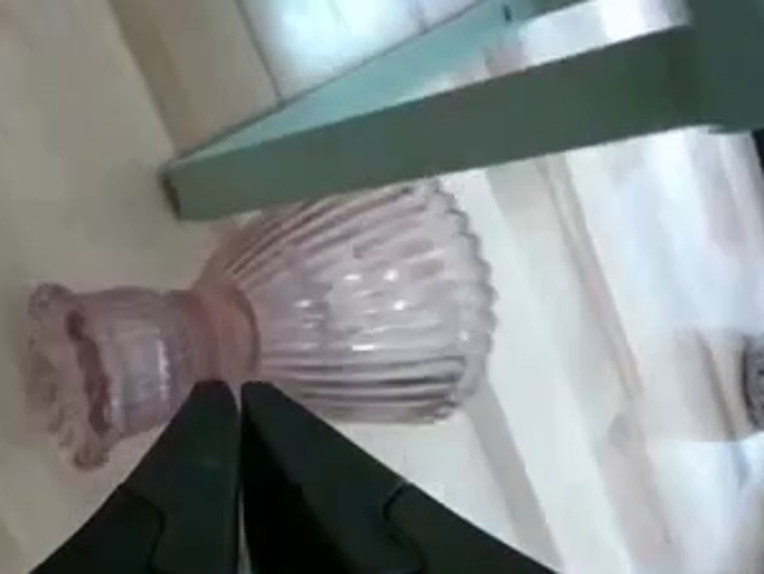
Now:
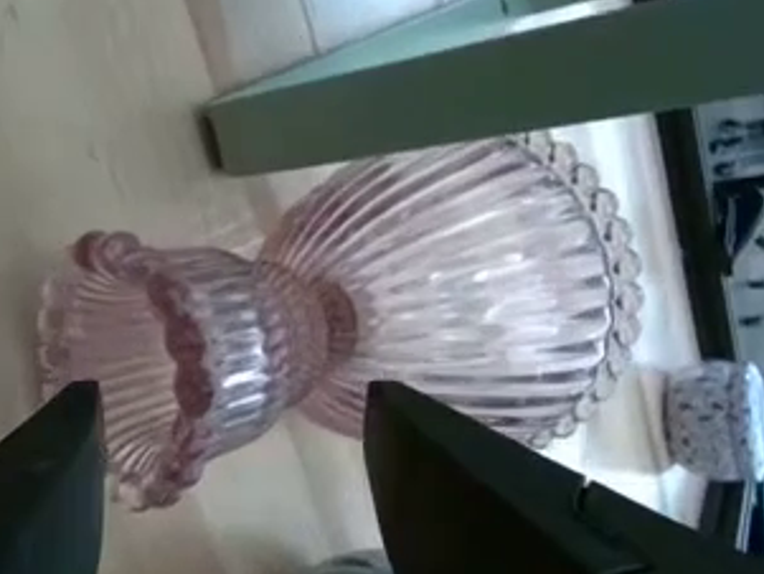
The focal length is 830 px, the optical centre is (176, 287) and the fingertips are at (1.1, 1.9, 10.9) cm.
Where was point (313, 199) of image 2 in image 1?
[234, 242]
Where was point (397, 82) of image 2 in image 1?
[309, 147]
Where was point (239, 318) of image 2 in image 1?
[141, 341]
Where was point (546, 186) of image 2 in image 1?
[420, 223]
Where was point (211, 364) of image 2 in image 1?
[112, 375]
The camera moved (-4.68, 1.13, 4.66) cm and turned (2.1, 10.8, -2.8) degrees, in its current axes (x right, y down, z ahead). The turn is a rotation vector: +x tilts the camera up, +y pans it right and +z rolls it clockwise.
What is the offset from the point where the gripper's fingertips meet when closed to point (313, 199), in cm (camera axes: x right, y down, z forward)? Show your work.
In image 1: (234, 242)
Lens distortion: small
Without the rotation = (234, 242) rotated by (-2.1, -10.8, 2.8) degrees = (78, 271)
Disparity in x = 78 - 313 = -235 px
Pixels from centre = 78 - 176 = -98 px
Depth = (focal length * move right - pixels from centre * move ahead) / disparity = (830 * (-4.68) - (-98) * 4.66) / (-235) = (-3884.4 - (-456.68)) / (-235) = -3427.72 / (-235) = 14.6 cm
Right of the camera = (x - centre x) * depth / focal length = (313 - 176) * 14.6 / 830 = 2.4 cm
Down from the camera = (y - centre y) * depth / focal length = (199 - 287) * 14.6 / 830 = -1.5 cm
From the fingertips = (right, down, depth) - fingertips = (2.4, -1.5, 14.6) - (1.1, 1.9, 10.9) = (1.3, -3.4, 3.7) cm
Would closing now pinch that exact spot? no
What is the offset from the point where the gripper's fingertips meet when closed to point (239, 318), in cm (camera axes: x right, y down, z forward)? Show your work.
In image 1: (141, 341)
Lens distortion: small
Without the rotation = (141, 341) rotated by (-2.1, -10.8, 2.8) degrees = (-23, 368)
Disparity in x = -23 - 239 = -262 px
Pixels from centre = -23 - 176 = -199 px
Depth = (focal length * move right - pixels from centre * move ahead) / disparity = (830 * (-4.68) - (-199) * 4.66) / (-262) = (-3884.4 - (-927.34)) / (-262) = -2957.06 / (-262) = 11.3 cm
Right of the camera = (x - centre x) * depth / focal length = (239 - 176) * 11.3 / 830 = 0.9 cm
Down from the camera = (y - centre y) * depth / focal length = (318 - 287) * 11.3 / 830 = 0.4 cm
From the fingertips = (right, down, depth) - fingertips = (0.9, 0.4, 11.3) - (1.1, 1.9, 10.9) = (-0.2, -1.5, 0.4) cm
Would closing now pinch that exact spot? maybe
